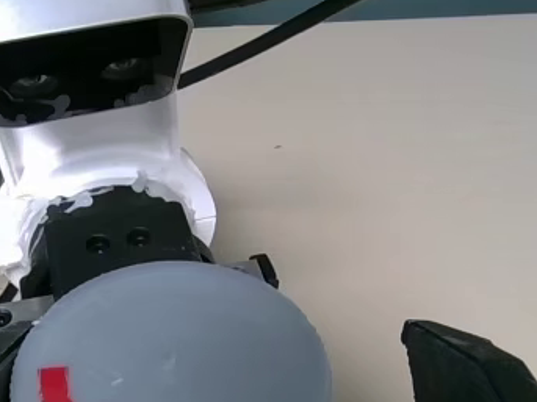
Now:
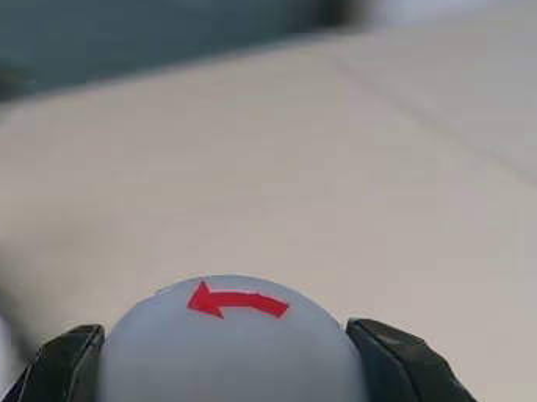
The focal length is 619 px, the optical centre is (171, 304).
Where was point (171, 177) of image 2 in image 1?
[434, 140]
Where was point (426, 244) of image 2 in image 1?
out of view
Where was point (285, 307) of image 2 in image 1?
moved
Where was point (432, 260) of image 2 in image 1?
out of view
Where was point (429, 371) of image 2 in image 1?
on the gripper
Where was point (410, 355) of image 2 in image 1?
on the gripper
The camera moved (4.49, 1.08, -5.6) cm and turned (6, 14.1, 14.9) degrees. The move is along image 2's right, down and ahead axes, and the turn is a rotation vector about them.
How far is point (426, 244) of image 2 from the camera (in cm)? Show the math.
In image 1: out of view, so can't triangulate
Depth by eye ≈ 43.1 cm
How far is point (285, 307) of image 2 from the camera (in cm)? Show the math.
In image 1: it moved, so can't triangulate
Depth by eye ≈ 12.2 cm
